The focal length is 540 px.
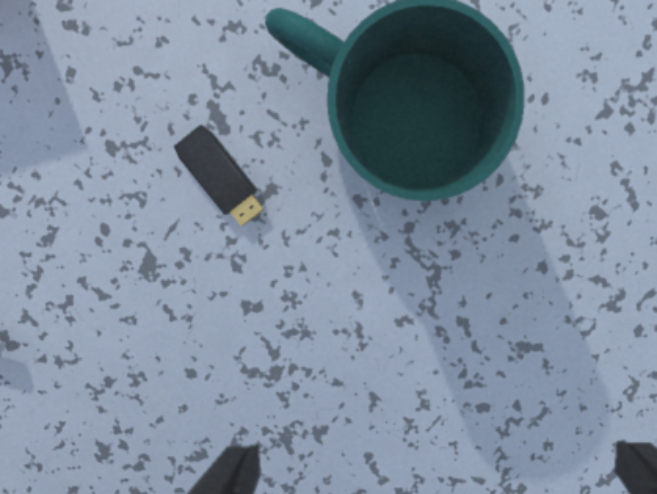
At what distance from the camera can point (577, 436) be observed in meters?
0.275

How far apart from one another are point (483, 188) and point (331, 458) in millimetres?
166

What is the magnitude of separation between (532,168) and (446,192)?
0.094 m

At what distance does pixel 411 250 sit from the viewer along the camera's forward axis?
0.273 meters

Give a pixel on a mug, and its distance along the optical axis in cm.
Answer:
[416,93], 25.8 cm

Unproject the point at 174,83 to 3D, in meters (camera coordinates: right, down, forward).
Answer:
(-0.073, -0.079, 0.276)

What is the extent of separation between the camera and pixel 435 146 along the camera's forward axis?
10.26 inches

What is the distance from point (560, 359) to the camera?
271 millimetres

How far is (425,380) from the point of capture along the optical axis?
28.1cm

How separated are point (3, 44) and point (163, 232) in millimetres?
115

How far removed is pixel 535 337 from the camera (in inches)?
10.66

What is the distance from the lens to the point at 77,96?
282mm

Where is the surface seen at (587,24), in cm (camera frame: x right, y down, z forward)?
(12.3, -10.6, 24.8)

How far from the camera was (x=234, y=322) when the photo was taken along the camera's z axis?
289mm

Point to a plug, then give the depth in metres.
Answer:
(218, 174), 0.272 metres
